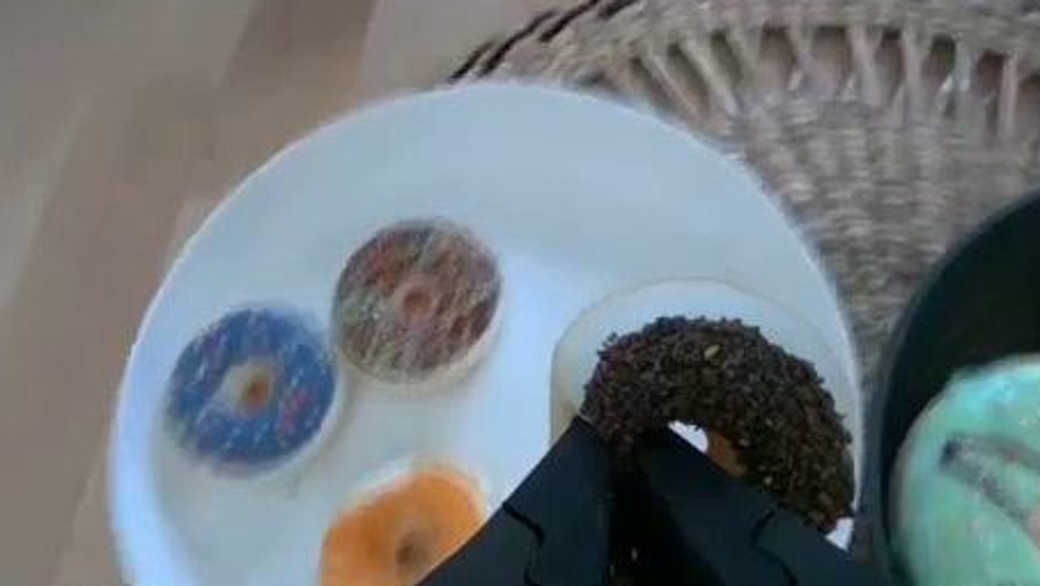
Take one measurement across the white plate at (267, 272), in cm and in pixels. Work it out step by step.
Physical span ~ 17.8 cm
Opposite edges: (116, 407), (798, 230)
Span in the image = sqrt((798 - 116)**2 + (407 - 230)**2) = 705 px
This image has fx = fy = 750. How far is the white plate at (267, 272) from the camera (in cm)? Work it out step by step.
Depth = focal length * physical span / span in the image = 750 * 17.8 / 705 = 18.9 cm
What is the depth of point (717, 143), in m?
0.224
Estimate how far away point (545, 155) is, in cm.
21.6
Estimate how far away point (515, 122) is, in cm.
21.6
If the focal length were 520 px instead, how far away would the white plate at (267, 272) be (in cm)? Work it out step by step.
Depth = focal length * physical span / span in the image = 520 * 17.8 / 705 = 13.1 cm
